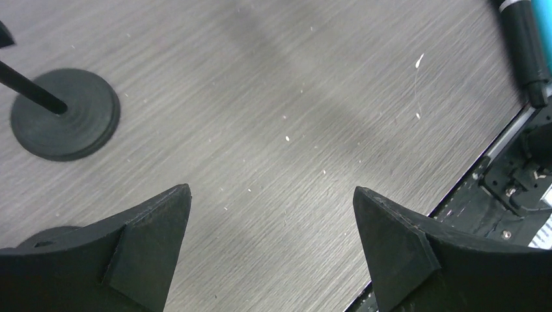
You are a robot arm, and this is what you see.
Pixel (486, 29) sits 44 cm from the camera.
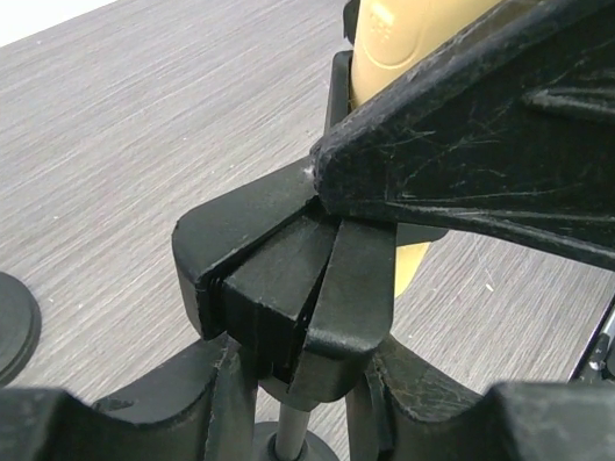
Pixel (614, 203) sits 8 cm from the camera.
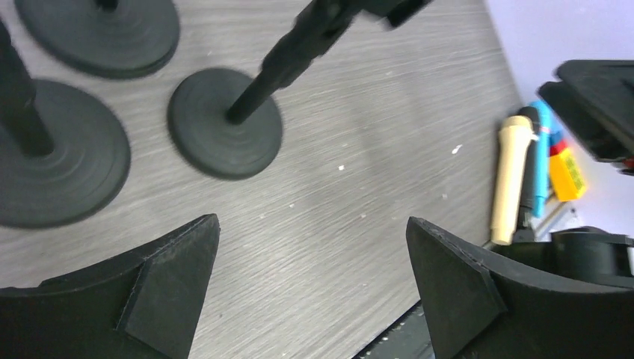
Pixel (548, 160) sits 65 cm from the camera.
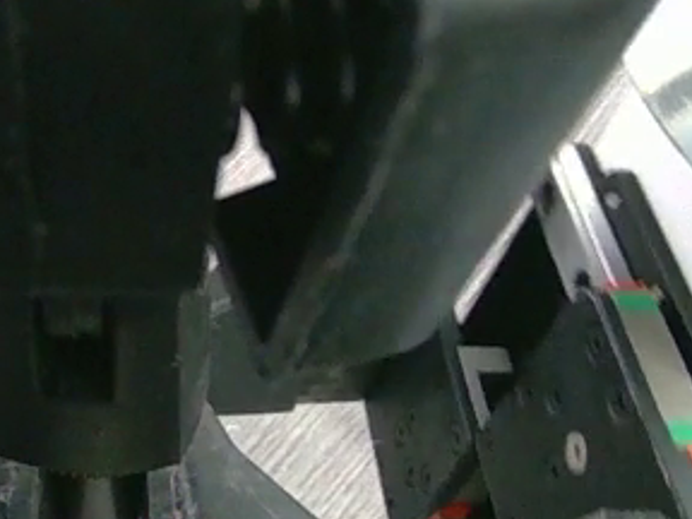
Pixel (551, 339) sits 18 cm from the camera.
